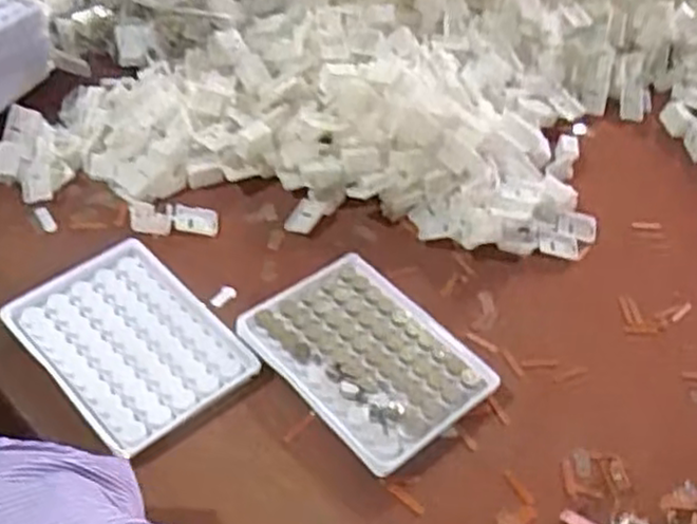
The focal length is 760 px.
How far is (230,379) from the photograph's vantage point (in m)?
0.427

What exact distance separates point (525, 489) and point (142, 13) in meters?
0.462

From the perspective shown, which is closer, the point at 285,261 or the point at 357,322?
the point at 357,322

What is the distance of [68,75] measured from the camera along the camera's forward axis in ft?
2.077

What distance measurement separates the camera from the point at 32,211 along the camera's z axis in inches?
20.72

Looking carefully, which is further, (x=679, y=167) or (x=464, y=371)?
(x=679, y=167)

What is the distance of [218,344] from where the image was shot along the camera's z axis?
44.3 cm

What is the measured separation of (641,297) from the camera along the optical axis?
51.1cm

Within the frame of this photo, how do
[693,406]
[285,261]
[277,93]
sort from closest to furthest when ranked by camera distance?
[693,406] < [285,261] < [277,93]

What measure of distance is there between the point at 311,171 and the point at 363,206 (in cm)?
4.4

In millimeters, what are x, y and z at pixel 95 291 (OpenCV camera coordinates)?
(-154, 20, 466)

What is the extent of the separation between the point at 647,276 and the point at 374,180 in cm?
20.2

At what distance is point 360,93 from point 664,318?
263mm

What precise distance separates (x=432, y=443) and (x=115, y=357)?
0.187 meters

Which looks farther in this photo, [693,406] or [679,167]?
[679,167]

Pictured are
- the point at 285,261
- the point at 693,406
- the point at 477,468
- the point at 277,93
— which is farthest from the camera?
the point at 277,93

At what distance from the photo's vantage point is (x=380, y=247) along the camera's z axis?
527mm

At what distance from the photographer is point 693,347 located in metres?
0.481

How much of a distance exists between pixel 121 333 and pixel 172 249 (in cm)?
8.1

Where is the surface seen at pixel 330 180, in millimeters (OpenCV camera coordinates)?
(-13, -54, 535)

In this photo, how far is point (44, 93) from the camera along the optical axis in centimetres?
64.3

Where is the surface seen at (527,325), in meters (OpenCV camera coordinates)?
(0.114, 0.042, 0.481)

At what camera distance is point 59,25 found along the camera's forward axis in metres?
0.647
